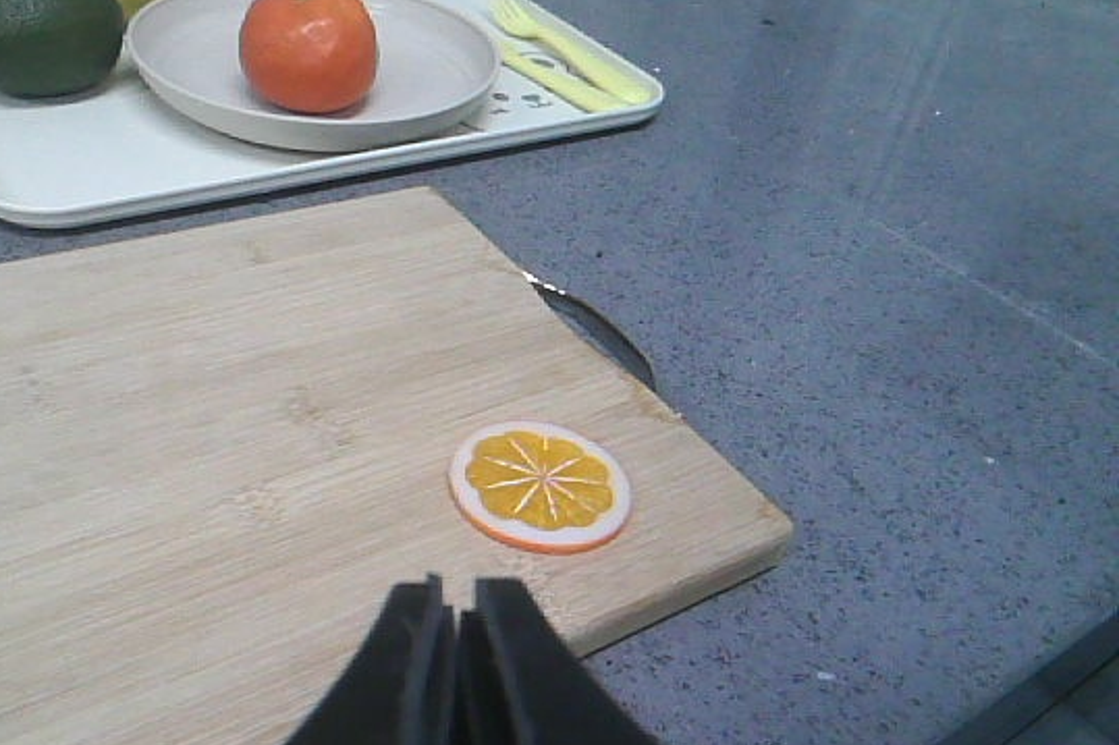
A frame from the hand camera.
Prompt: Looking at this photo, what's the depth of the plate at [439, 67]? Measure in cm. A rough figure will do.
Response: It's 61cm away.

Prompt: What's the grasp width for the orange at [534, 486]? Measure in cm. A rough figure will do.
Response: It measures about 6cm.

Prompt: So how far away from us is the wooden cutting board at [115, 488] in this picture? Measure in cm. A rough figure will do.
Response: I'd say 31cm.

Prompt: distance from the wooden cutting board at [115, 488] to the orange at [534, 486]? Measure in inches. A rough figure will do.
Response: Straight line: 5in.

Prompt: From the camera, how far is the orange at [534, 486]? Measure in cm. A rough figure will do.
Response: 32cm.

